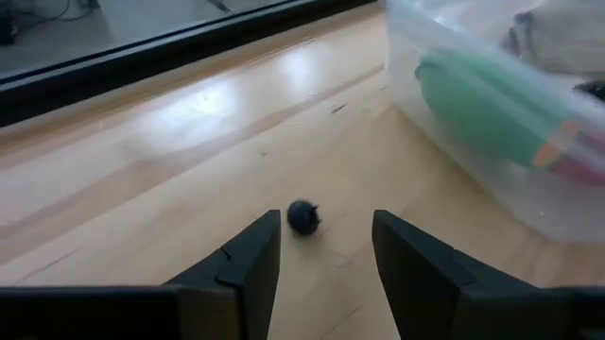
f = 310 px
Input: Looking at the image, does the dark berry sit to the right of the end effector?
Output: No
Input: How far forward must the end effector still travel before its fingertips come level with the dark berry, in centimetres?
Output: 2.7
